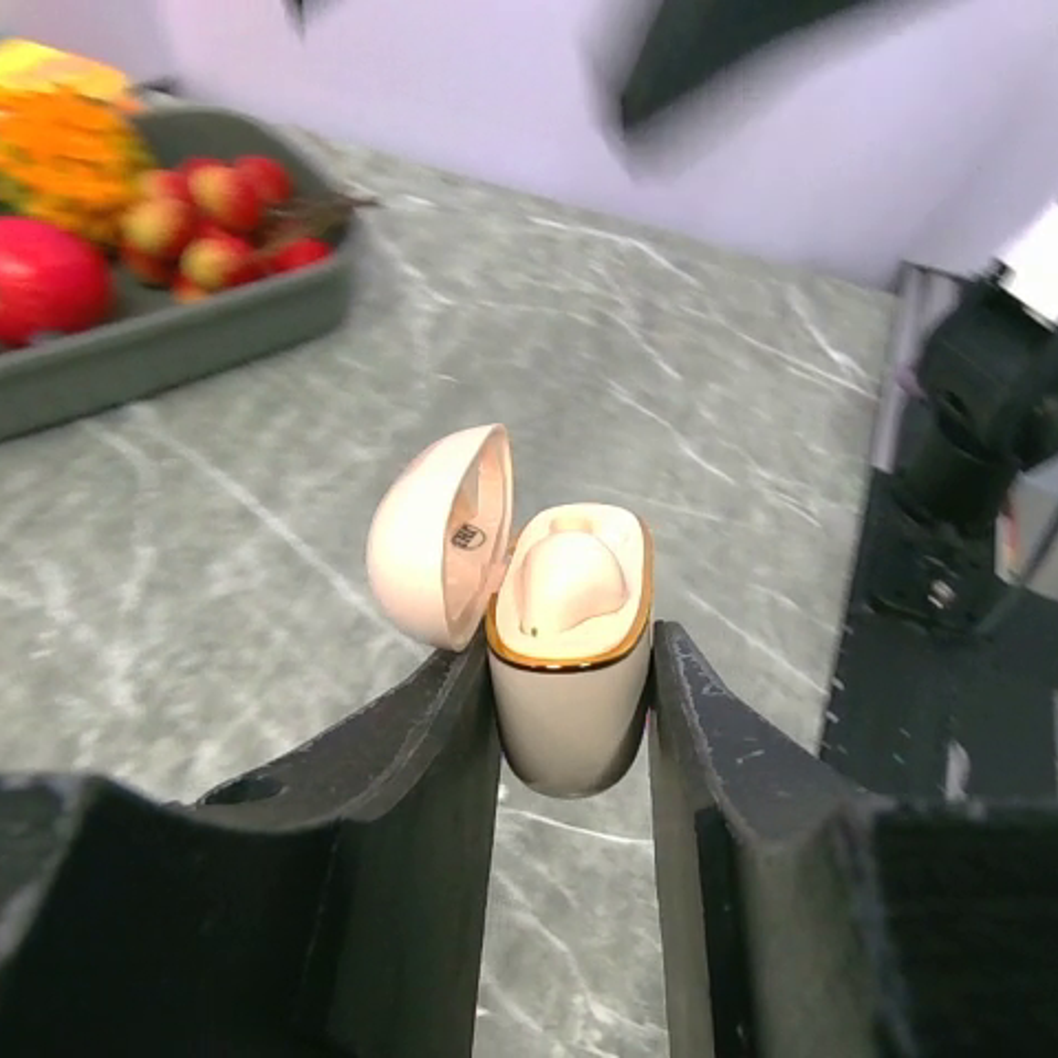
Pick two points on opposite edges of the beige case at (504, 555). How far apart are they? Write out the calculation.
Physical size ~ 5.1 cm
Edge pixels: (421, 454), (643, 724)
Size in pixels = sqrt((643 - 421)**2 + (724 - 454)**2) = 350 px
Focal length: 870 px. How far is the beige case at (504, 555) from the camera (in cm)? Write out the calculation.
Depth = focal length * physical size / size in pixels = 870 * 5.1 / 350 = 12.7 cm
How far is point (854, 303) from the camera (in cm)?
69.1
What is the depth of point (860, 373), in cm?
63.0
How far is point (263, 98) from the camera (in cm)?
81.5
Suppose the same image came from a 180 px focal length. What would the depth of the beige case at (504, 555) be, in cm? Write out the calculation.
Depth = focal length * physical size / size in pixels = 180 * 5.1 / 350 = 2.6 cm
